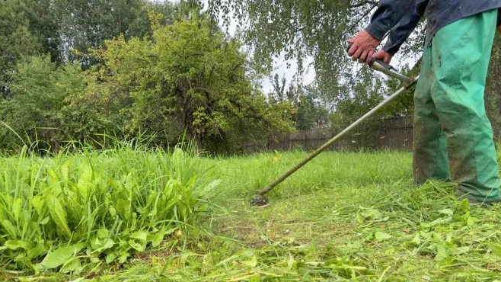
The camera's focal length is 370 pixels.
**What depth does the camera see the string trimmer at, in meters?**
Its depth is about 1.95 metres.

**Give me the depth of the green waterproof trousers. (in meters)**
About 1.59 metres.

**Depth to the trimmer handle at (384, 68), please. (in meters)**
Looks like 1.91 metres.

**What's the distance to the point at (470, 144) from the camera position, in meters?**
It's about 1.57 metres away.

